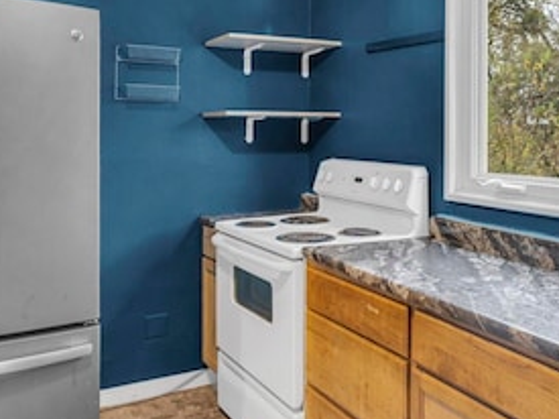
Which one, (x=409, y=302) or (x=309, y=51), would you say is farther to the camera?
(x=309, y=51)

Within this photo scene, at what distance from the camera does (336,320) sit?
2.07m

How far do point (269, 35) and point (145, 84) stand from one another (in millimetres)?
750

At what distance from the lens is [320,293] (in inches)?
84.8

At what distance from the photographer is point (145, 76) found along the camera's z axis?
2.95m

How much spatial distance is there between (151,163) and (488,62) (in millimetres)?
1692

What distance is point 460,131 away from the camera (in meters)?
2.39

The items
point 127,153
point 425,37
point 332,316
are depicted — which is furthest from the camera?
point 127,153

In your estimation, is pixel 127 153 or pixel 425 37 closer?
pixel 425 37

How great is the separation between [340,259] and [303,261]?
228 mm

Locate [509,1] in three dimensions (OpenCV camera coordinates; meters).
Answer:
(0.90, -0.82, 2.22)

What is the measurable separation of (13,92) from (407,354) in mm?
1457

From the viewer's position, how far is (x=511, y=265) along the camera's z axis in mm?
2022

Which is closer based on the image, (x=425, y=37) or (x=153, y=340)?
(x=425, y=37)

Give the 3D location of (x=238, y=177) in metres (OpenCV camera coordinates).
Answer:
(-0.22, -0.19, 3.27)

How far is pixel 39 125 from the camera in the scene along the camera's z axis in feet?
6.38

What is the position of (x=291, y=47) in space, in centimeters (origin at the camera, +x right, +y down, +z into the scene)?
(7, -89, 316)

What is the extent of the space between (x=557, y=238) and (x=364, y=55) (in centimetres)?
138

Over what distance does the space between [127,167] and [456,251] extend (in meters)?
1.64

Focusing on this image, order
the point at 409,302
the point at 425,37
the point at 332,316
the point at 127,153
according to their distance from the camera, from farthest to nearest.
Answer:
the point at 127,153
the point at 425,37
the point at 332,316
the point at 409,302

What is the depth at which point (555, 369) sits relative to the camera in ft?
4.24

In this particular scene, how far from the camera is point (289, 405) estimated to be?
92.3 inches

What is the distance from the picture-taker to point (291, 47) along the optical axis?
3.16 metres
